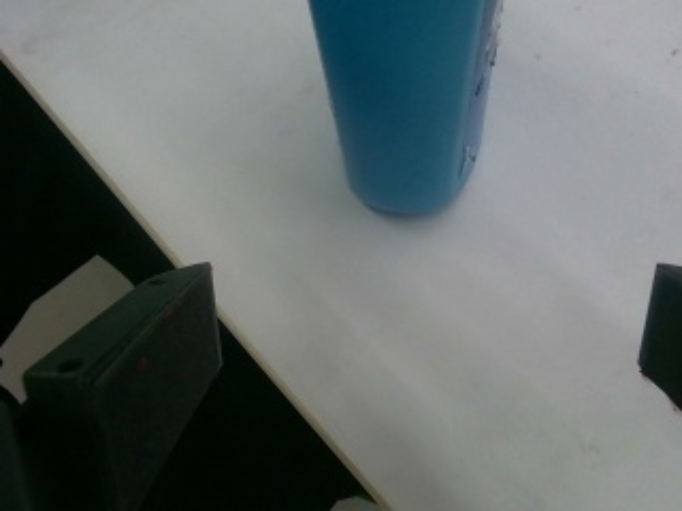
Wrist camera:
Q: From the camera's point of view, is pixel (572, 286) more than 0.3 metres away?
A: No
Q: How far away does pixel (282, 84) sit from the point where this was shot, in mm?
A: 288 millimetres
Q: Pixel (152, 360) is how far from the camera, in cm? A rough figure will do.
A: 7 centimetres
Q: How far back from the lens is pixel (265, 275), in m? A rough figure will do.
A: 0.25 metres
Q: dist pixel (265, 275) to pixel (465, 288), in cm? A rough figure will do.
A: 10 centimetres
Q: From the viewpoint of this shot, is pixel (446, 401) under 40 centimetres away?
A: Yes
